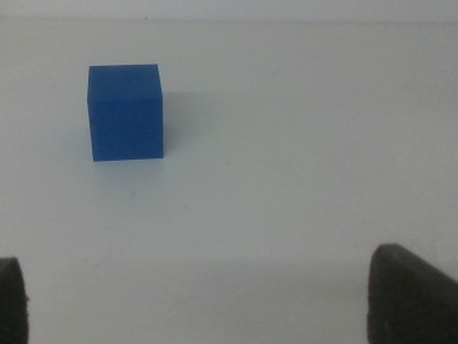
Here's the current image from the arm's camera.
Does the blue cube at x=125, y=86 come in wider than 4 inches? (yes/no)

no

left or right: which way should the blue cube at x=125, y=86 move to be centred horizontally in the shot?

right

